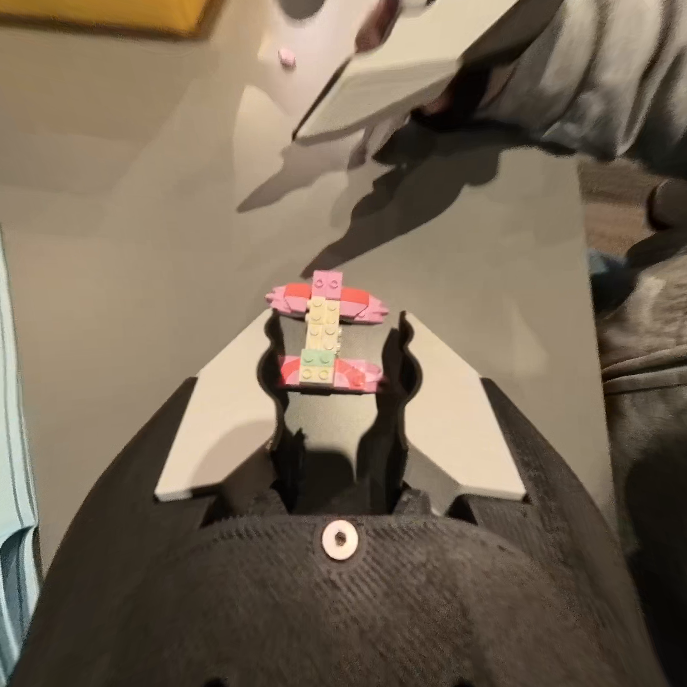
(1) Where along the depth axis is the grey table at column 130, row 278, counting from the camera (centimetres)? A rough figure will do. Answer in a sentence.
Solution: The grey table at column 130, row 278 sits 18 cm from the camera.
(2) How far does the camera sit from the point at column 671, row 629 (centimetres)? A rough figure will do. Answer in a sentence.
Solution: In camera coordinates, the point at column 671, row 629 has a depth of 16 cm.
(3) Work out how far the lego model at column 322, row 334 is from the camera's viewpoint. Use centimetres. A rough figure will do. Answer in a sentence.
Solution: The distance between the lens and the lego model at column 322, row 334 is 15 cm.
